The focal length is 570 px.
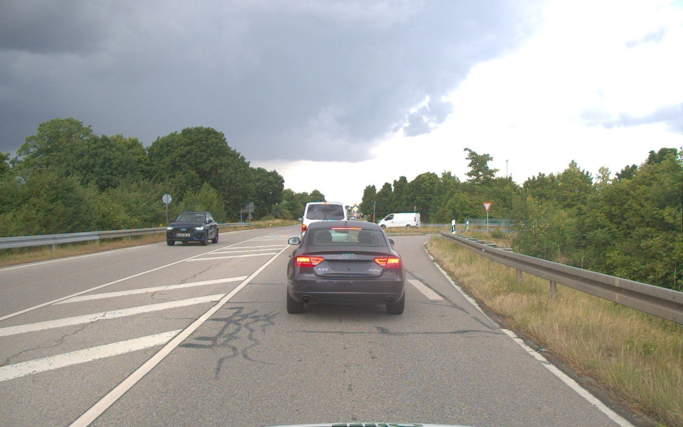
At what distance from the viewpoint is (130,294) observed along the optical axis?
35.3 ft

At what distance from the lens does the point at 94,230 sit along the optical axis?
27668 millimetres

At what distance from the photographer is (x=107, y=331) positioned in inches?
292

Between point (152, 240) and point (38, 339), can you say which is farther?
point (152, 240)

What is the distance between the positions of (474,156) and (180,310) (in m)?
69.2

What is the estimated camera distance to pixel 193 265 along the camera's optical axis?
55.2ft

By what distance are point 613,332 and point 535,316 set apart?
1306mm

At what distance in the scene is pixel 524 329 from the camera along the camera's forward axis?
764 centimetres

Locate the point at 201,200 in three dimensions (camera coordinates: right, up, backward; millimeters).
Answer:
(-14599, 896, -57553)

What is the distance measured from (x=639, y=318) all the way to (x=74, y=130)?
77.1m

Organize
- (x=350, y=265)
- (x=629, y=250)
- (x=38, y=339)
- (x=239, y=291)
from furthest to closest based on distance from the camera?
(x=629, y=250) → (x=239, y=291) → (x=350, y=265) → (x=38, y=339)

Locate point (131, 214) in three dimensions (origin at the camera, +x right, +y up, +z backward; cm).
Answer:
(-1279, -27, -3406)

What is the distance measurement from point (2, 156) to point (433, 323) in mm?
58537

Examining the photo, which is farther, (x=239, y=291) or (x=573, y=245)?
(x=573, y=245)

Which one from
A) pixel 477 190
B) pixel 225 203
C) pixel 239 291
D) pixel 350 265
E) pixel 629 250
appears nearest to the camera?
pixel 350 265

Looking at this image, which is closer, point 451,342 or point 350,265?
point 451,342

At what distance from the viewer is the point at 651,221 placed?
25954mm

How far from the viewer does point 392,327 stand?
7838 mm

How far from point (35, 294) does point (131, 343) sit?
5214 millimetres

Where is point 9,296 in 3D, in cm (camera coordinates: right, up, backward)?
(-607, -149, -1034)

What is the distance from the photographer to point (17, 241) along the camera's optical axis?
1747 cm

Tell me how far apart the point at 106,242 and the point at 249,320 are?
2020cm

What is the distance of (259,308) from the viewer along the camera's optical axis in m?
9.44
